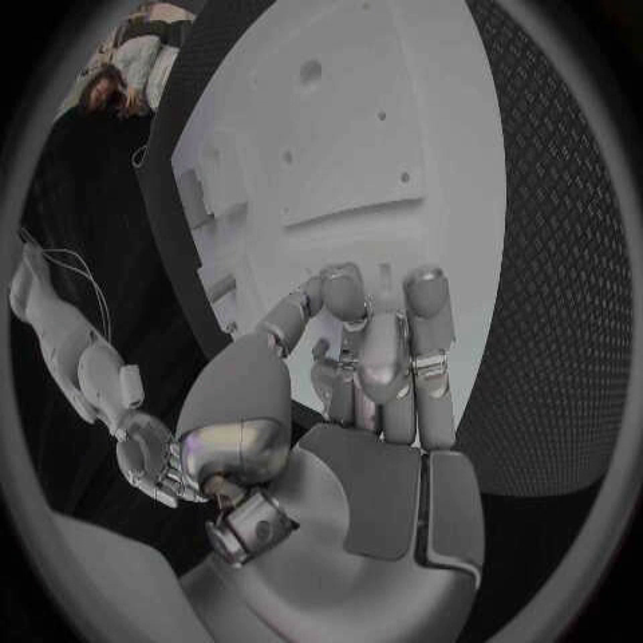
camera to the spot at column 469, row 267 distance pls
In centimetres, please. Roughly 9.6 centimetres from the viewpoint.
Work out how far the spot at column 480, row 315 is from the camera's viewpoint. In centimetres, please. It's 10.4 centimetres away.
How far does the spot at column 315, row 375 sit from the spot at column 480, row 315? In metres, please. Approximately 0.179 metres.
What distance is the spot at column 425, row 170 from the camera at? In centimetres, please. Maybe 8.6 centimetres.
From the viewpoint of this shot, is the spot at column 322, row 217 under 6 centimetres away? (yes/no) No.
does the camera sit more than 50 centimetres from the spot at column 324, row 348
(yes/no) No.
